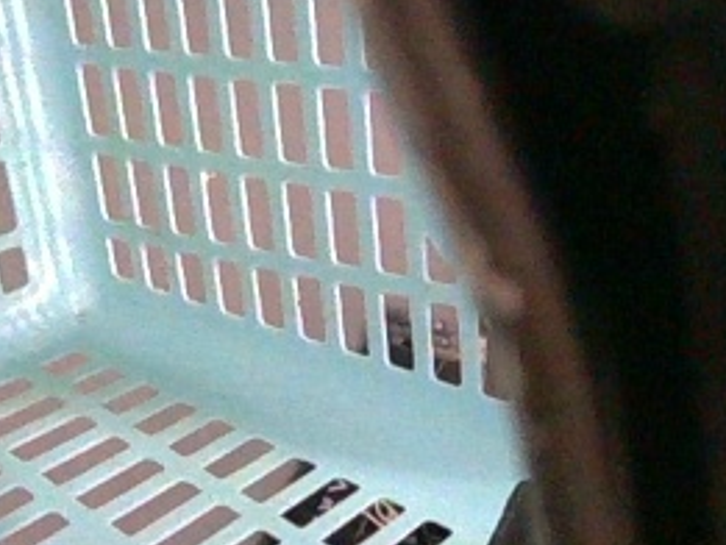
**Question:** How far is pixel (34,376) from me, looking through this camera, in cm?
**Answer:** Pixel (34,376) sits about 33.9 centimeters away.

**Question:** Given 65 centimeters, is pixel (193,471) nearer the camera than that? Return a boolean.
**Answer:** True

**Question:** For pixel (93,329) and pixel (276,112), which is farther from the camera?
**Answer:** It's pixel (93,329).

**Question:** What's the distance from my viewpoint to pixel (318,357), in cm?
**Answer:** It's 31.6 centimeters away.

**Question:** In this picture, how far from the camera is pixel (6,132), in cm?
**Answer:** Around 33.2 centimeters.

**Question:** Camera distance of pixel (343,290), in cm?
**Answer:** Depth: 30.4 centimeters.

